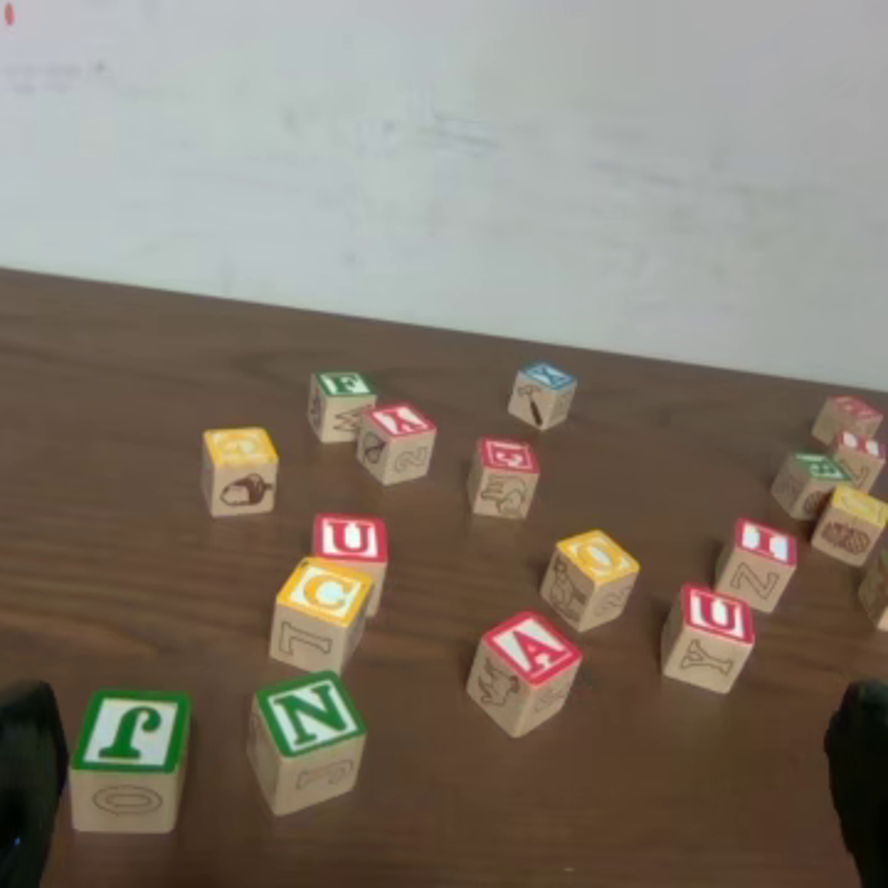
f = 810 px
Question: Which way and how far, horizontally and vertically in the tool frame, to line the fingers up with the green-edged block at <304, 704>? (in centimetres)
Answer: The in-plane displacement from the gripper axis to the green-edged block at <304, 704> amounts to 4.4 cm to the left and 11.9 cm down.

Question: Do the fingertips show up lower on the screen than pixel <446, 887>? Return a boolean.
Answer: False.

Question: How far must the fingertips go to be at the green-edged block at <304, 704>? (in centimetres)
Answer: Something like 17.9 cm.

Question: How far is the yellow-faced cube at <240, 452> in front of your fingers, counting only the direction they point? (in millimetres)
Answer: 265 mm more.

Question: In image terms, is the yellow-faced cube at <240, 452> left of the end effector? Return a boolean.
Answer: true

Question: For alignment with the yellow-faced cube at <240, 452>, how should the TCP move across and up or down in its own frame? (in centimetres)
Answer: Go 9.3 cm to the left and 9.6 cm down.

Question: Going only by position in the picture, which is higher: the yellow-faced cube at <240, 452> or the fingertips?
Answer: The yellow-faced cube at <240, 452> is higher in the picture.

